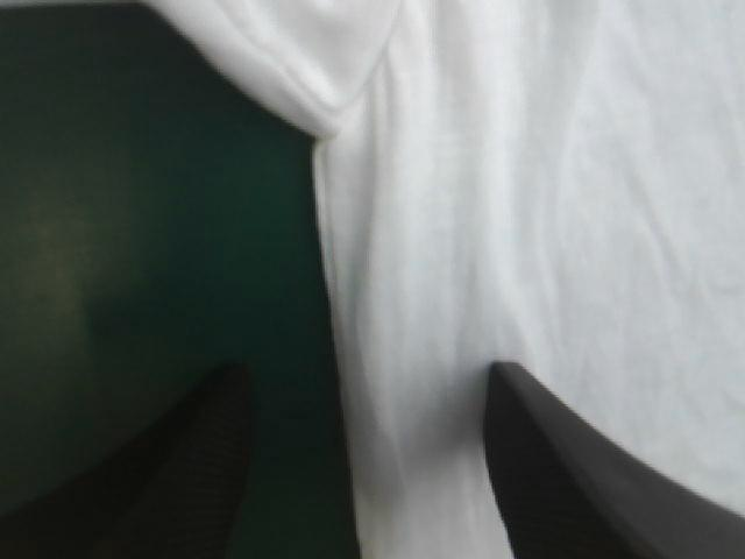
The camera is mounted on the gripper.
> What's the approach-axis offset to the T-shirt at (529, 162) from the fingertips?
Approx. 0.010 m.
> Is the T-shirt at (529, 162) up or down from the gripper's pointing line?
Up.
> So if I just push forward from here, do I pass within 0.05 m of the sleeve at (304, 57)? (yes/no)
No.
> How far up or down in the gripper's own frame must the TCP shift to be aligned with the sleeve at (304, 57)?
Up: 0.068 m.
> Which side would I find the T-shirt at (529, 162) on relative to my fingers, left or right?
Right.
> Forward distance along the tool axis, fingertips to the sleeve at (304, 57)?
Approx. 0.007 m.
